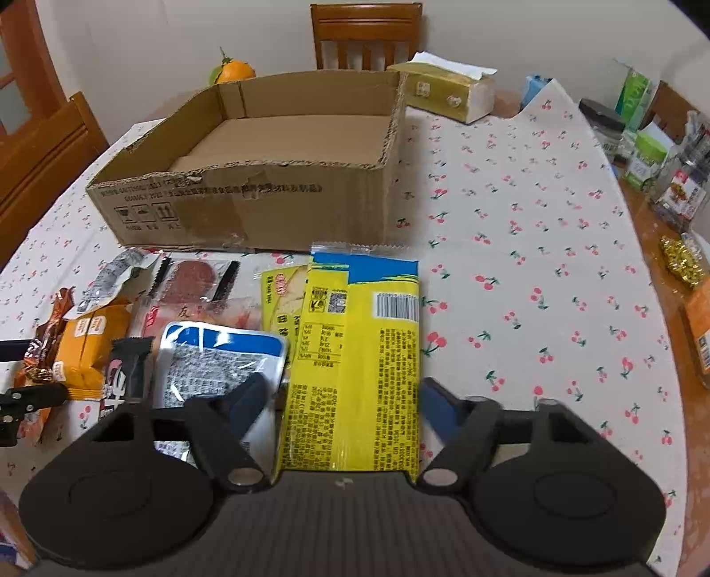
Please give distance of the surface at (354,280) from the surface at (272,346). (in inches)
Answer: 2.4 inches
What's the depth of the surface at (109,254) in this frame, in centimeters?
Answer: 26.7 centimeters
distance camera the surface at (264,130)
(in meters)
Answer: 0.353 meters
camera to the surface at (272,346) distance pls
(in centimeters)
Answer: 16.2 centimeters
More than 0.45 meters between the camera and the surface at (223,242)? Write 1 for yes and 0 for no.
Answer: 0
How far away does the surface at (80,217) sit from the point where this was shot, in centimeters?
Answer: 31.8 centimeters
